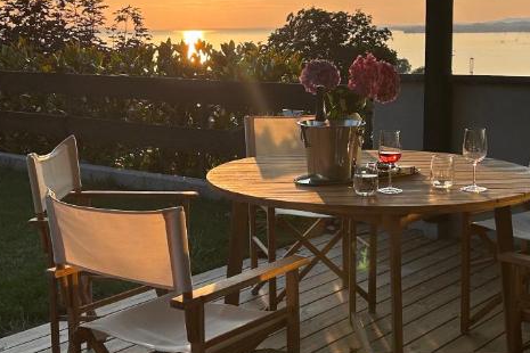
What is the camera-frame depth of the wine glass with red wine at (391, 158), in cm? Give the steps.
Edges: (389, 131), (389, 194)
Real span parallel to the image plane ≈ 24.9 cm
Span in pixels = 194 - 131 = 63 px
Focal length ≈ 770 px
Distance from the camera = focal length · real span / span in pixels = 770 · 24.9 / 63 = 304.3 cm
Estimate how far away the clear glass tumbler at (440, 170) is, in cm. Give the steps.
Edges: (442, 153), (442, 190)
Real span parallel to the image plane ≈ 13.8 cm
Span in pixels = 190 - 153 = 37 px
Distance from the camera = focal length · real span / span in pixels = 770 · 13.8 / 37 = 287.2 cm
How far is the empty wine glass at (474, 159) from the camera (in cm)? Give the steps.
Edges: (475, 128), (474, 193)
Real span parallel to the image plane ≈ 24.6 cm
Span in pixels = √((475 - 474)² + (193 - 128)²) = 65 px
Distance from the camera = focal length · real span / span in pixels = 770 · 24.6 / 65 = 291.4 cm
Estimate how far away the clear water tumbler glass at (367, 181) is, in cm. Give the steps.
Edges: (367, 161), (367, 196)
Real span parallel to the image plane ≈ 12.3 cm
Span in pixels = 196 - 161 = 35 px
Distance from the camera = focal length · real span / span in pixels = 770 · 12.3 / 35 = 270.6 cm
